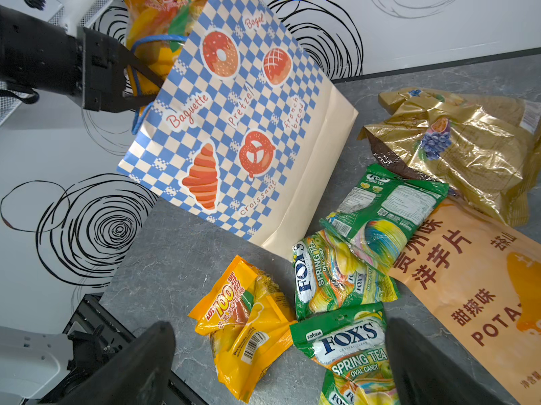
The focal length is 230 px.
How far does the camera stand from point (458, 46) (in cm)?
45.8

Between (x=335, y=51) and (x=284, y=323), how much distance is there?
0.60 meters

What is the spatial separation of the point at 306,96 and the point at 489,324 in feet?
1.09

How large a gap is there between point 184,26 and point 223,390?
1.594 ft

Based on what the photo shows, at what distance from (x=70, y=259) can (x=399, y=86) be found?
91.9 centimetres

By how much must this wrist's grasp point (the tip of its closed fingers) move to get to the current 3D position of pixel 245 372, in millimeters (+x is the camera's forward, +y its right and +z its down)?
(237, -38, 180)

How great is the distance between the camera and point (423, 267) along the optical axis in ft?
1.01

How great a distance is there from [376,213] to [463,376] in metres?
0.31

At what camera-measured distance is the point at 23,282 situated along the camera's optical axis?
1.863ft

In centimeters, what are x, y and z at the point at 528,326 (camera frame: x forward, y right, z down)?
(22.3, 26.5, 11.9)

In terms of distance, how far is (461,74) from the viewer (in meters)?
0.43

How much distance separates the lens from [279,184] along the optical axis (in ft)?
1.06

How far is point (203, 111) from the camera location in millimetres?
242

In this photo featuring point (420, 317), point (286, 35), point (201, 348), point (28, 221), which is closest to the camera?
point (286, 35)

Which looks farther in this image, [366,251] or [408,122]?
[408,122]

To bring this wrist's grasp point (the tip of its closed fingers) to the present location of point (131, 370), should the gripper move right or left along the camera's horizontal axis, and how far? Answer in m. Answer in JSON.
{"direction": "left", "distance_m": 0.045}

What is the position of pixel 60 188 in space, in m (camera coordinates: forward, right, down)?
(0.600, -0.533, -0.033)

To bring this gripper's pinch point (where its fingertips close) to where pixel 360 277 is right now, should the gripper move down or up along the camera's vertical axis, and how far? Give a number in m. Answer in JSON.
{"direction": "down", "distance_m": 0.054}

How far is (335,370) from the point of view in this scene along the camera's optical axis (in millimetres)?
215

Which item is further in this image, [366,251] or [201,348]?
[201,348]

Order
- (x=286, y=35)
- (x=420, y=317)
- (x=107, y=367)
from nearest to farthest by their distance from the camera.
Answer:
(x=107, y=367) → (x=286, y=35) → (x=420, y=317)

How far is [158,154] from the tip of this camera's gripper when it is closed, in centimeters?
19.9

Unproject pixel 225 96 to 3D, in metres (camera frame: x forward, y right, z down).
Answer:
(0.252, -0.049, -0.110)

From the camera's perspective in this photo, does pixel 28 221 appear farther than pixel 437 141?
Yes

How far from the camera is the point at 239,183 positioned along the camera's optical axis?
0.29m

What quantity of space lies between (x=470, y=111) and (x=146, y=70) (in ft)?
1.42

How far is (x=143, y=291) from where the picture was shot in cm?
56.9
